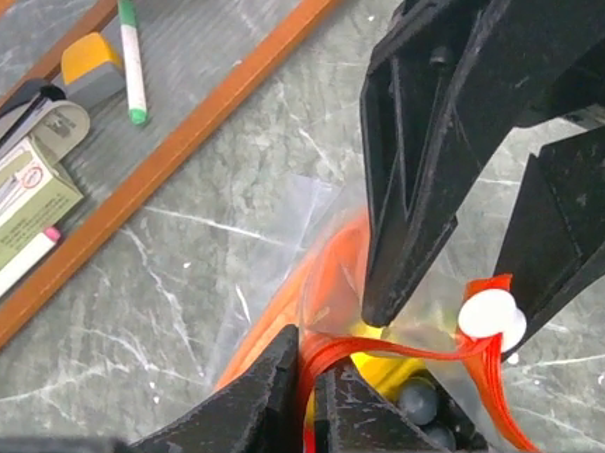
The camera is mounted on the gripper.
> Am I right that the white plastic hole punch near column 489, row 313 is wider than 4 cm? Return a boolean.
False
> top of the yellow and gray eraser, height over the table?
3.8 cm.
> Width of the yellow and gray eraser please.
4.7 cm.
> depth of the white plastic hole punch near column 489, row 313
16.1 cm.
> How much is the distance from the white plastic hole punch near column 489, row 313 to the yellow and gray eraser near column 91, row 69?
41.2 cm.
